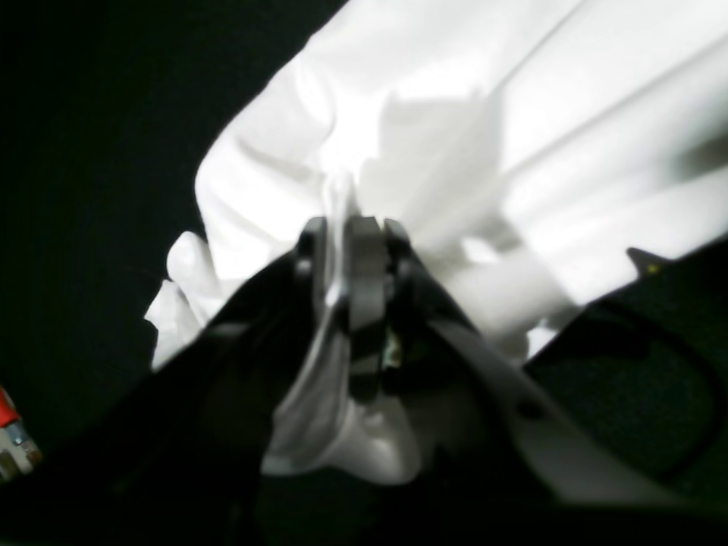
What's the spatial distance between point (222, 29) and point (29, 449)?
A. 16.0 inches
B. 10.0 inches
A. 16.0 inches
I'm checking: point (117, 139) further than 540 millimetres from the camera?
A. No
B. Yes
A. No
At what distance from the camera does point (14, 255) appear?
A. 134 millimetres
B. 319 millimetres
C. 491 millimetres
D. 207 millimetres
B. 319 millimetres
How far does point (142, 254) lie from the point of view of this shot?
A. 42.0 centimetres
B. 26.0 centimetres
B. 26.0 centimetres
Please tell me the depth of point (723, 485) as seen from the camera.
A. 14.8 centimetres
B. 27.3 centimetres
A. 14.8 centimetres
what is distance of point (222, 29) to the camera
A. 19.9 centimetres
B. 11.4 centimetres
A. 19.9 centimetres
